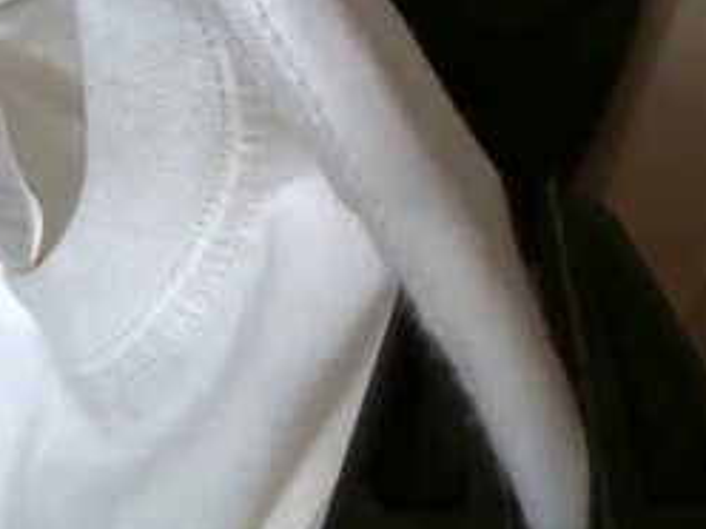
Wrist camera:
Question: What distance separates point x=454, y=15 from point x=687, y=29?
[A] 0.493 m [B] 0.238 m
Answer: B

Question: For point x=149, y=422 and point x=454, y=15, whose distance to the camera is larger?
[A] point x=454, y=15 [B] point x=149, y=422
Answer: A

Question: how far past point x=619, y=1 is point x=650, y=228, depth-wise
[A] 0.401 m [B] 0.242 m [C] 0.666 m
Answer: B

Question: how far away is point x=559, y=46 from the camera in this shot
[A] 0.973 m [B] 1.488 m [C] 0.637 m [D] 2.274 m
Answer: C

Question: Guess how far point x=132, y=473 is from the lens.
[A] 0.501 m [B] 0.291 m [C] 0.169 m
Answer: C

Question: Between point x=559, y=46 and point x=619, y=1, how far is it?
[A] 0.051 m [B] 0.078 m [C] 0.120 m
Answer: A

